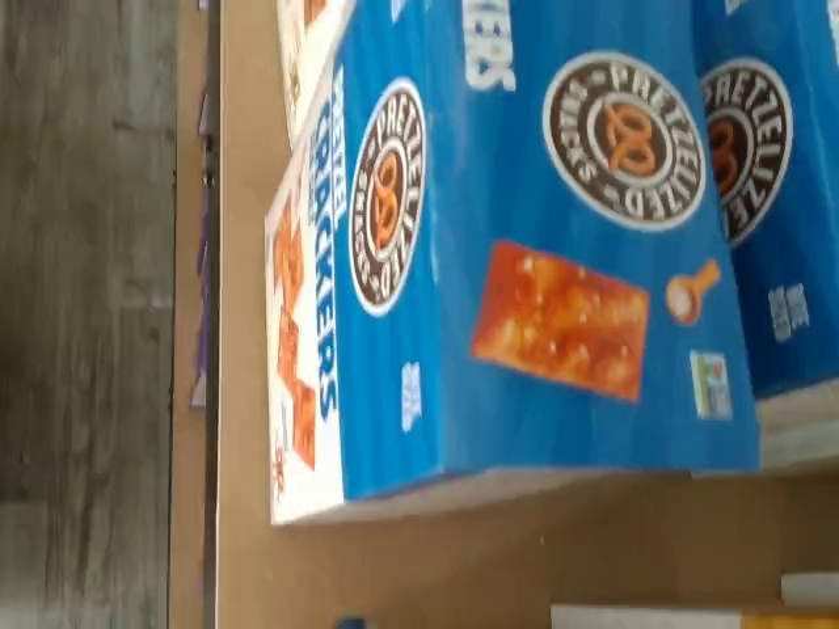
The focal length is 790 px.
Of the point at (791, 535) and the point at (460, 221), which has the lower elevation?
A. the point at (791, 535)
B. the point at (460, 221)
A
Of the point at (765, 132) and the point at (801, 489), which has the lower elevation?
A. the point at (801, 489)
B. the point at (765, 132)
A
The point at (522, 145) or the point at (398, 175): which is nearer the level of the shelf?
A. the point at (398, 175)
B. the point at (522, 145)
A
